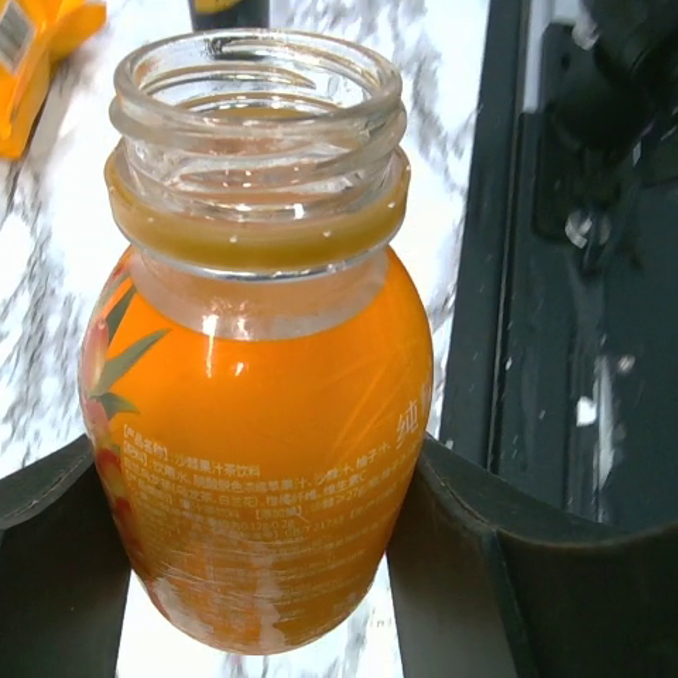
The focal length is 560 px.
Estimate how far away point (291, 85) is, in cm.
7.9
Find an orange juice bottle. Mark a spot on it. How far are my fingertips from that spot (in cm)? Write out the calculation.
Where the fingertips would meet: at (262, 415), depth: about 14.9 cm
Orange juice bottle: at (256, 370), depth: about 7.1 cm
Forward = object depth - fingertip depth = 7.1 - 14.9 = -7.8 cm
Right of the fingertips: about 0.3 cm
Down from the fingertips: about -1.6 cm
Straight-line distance = sqrt(forward^2 + right^2 + down^2) = sqrt((-7.8)^2 + 0.3^2 + (-1.6)^2) = 8.0 cm
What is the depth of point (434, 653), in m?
0.091
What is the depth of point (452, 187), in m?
0.392
